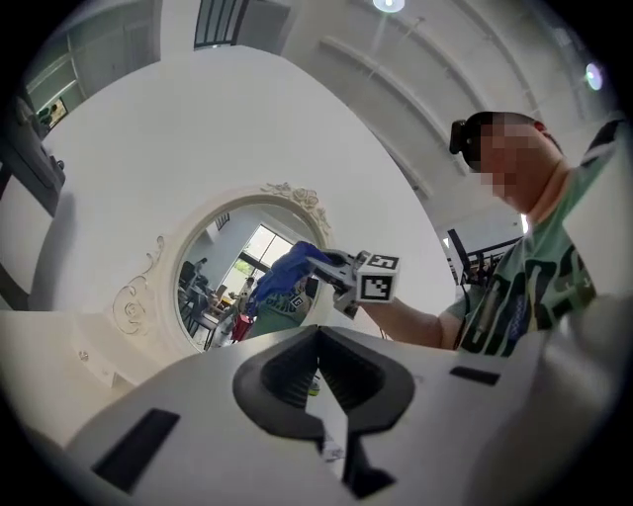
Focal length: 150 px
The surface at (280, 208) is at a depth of 562 mm.
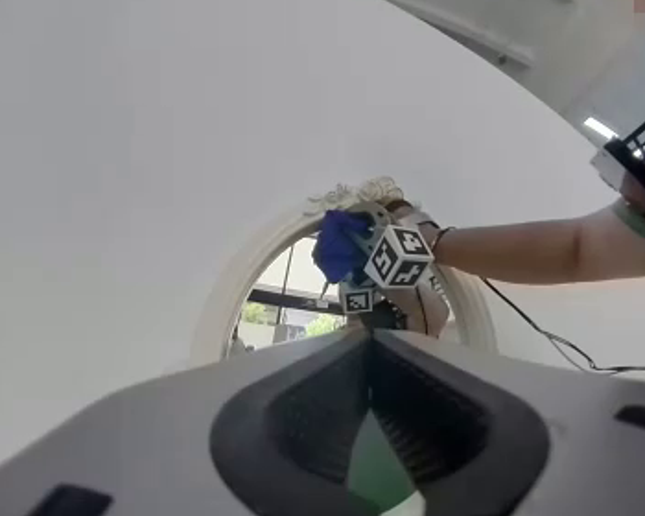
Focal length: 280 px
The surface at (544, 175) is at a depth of 775 mm.
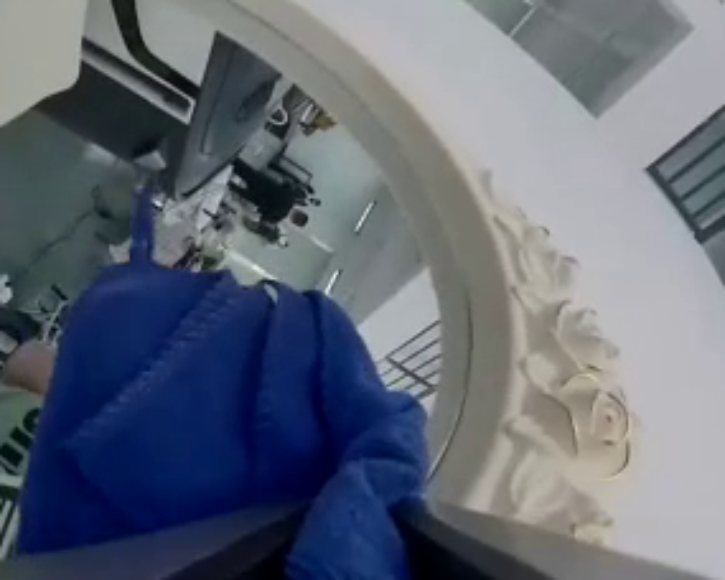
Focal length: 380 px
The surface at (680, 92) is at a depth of 1774 mm.
